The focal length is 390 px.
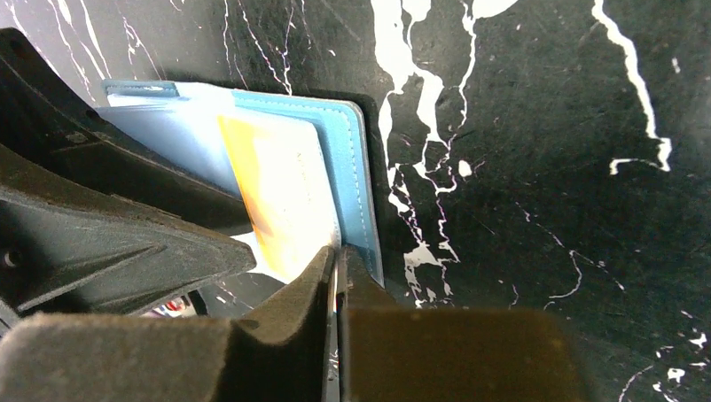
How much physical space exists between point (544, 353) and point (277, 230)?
5.83 inches

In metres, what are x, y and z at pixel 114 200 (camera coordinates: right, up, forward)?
(-0.086, 0.000, 0.136)

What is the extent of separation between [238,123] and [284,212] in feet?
0.131

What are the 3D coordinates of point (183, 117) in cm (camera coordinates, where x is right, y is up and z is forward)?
(-7.7, 3.7, 17.2)

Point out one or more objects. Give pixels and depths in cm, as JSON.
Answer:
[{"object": "orange card", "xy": [281, 196], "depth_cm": 15.4}]

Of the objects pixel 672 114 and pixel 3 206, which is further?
pixel 3 206

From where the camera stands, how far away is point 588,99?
0.078m

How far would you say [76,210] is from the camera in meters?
0.124

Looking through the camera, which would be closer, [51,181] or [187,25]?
[51,181]

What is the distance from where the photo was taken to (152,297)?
0.498 ft

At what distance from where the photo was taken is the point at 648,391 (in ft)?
0.331

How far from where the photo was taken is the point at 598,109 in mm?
78

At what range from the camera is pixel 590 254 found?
0.093 m

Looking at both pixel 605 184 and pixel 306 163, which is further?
pixel 306 163

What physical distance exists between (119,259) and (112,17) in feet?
0.410

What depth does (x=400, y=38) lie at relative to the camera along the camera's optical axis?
98 mm

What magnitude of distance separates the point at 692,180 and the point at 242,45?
134mm

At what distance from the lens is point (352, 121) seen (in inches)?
4.64
